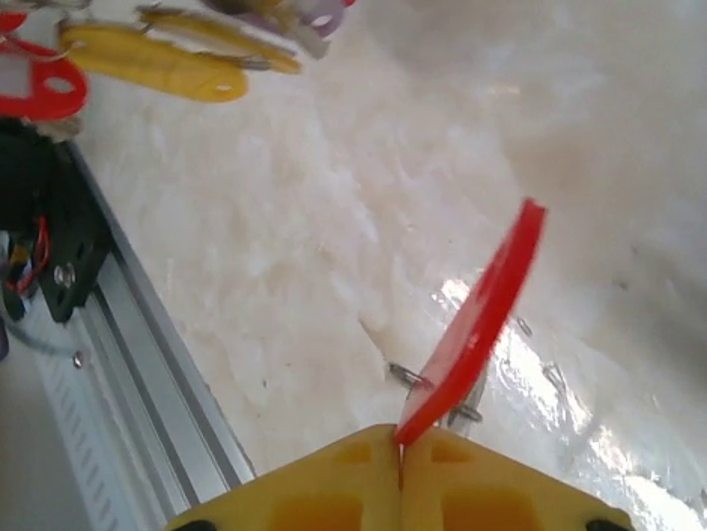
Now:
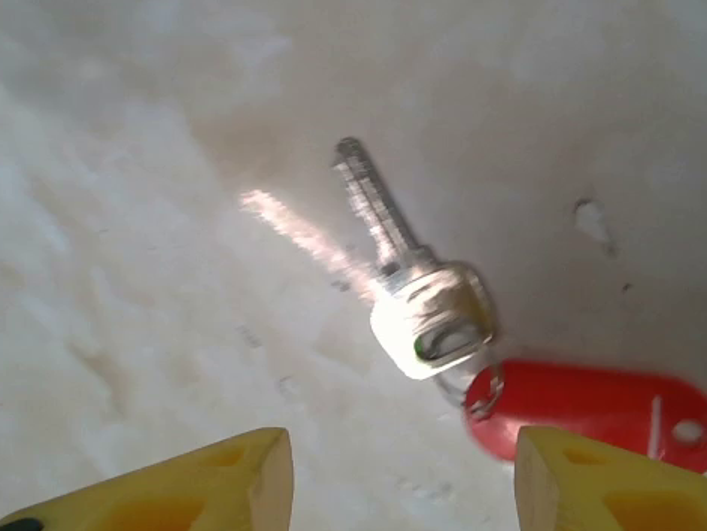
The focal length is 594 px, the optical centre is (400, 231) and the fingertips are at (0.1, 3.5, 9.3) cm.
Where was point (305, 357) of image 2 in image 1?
[574, 346]
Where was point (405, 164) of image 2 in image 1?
[699, 181]
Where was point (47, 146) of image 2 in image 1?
[380, 157]
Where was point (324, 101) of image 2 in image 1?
[627, 126]
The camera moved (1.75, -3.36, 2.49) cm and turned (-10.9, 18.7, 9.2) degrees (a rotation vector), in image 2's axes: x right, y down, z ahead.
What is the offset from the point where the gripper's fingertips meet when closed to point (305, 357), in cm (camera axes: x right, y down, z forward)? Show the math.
Same point in image 1: (574, 346)
Lens distortion: small
With the camera's turn undone = (574, 346) rotated by (10.9, -18.7, -9.2) degrees = (381, 216)
Shift in y = 216 - 357 = -141 px
Pixels from centre = 216 - 231 = -15 px
Depth = (focal length * move down - pixels from centre * move ahead) / shift = (594 * (-3.36) - (-15) * 2.49) / (-141) = (-1995.84 - (-37.35)) / (-141) = -1958.49 / (-141) = 13.9 cm
Right of the camera = (x - centre x) * depth / focal length = (305 - 400) * 13.9 / 594 = -2.2 cm
Down from the camera = (y - centre y) * depth / focal length = (357 - 231) * 13.9 / 594 = 2.9 cm
From the fingertips = (right, down, depth) - fingertips = (-2.2, 2.9, 13.9) - (0.1, 3.5, 9.3) = (-2.3, -0.6, 4.6) cm
If I closed now, would that point be between the fingertips? no
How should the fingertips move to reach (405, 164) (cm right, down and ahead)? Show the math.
Same point in image 1: (699, 181)
Lens distortion: small
With the camera's turn undone = (699, 181) rotated by (10.9, -18.7, -9.2) degrees = (471, 44)
Shift in y = 44 - 164 = -120 px
Pixels from centre = 44 - 231 = -187 px
Depth = (focal length * move down - pixels from centre * move ahead) / shift = (594 * (-3.36) - (-187) * 2.49) / (-120) = (-1995.84 - (-465.63)) / (-120) = -1530.21 / (-120) = 12.8 cm
Right of the camera = (x - centre x) * depth / focal length = (405 - 400) * 12.8 / 594 = 0.1 cm
Down from the camera = (y - centre y) * depth / focal length = (164 - 231) * 12.8 / 594 = -1.4 cm
From the fingertips = (right, down, depth) - fingertips = (0.1, -1.4, 12.8) - (0.1, 3.5, 9.3) = (0.0, -4.9, 3.5) cm
If I closed now, would that point be between the fingertips? no
